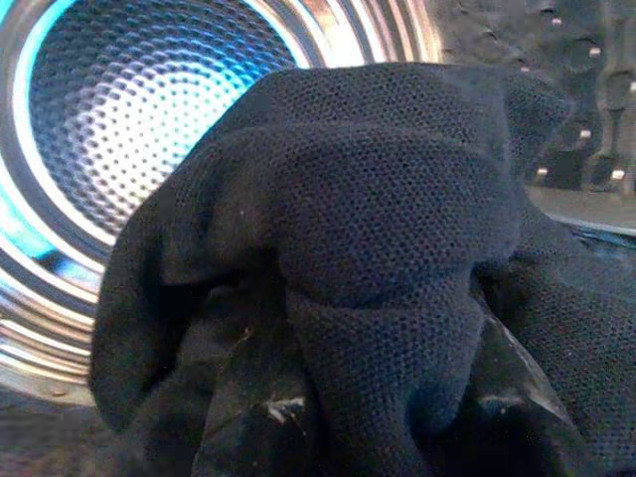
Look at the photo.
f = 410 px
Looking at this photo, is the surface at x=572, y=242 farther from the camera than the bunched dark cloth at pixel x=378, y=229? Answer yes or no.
yes
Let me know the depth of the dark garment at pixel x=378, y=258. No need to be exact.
Looks like 53 millimetres.
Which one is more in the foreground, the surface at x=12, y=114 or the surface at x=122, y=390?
It looks like the surface at x=122, y=390 is nearer.
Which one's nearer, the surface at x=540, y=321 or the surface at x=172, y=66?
The surface at x=540, y=321, it seems.
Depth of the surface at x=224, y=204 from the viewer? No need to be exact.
Depth: 70 millimetres.
